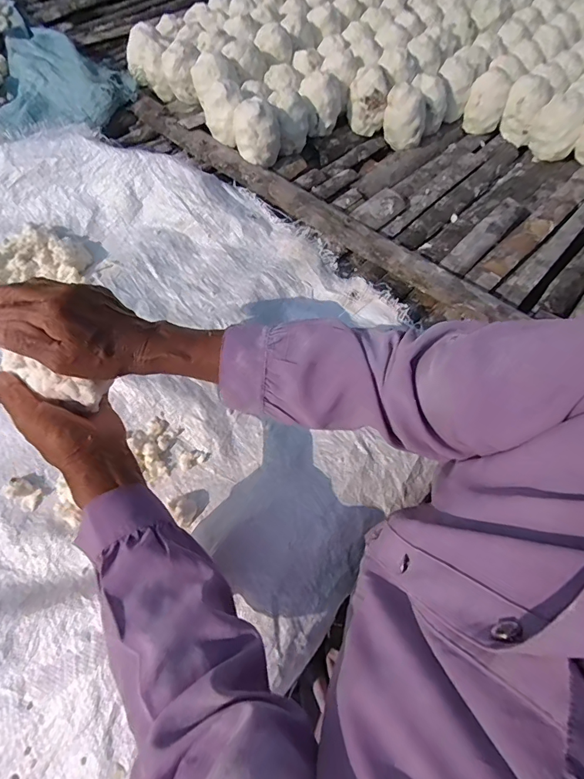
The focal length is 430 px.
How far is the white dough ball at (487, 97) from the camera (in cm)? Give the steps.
Endpoints: (497, 68), (475, 135)
True size ≈ 14.5 cm
Apparent size = √((497 − 475)² + (135 − 68)²) = 71 px
Depth = focal length × true size ÷ apparent size = 430 × 14.5 ÷ 71 = 87.8 cm
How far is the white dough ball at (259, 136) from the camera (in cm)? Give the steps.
Endpoints: (255, 96), (255, 165)
True size ≈ 12.3 cm
Apparent size = 165 − 96 = 69 px
Depth = focal length × true size ÷ apparent size = 430 × 12.3 ÷ 69 = 76.7 cm
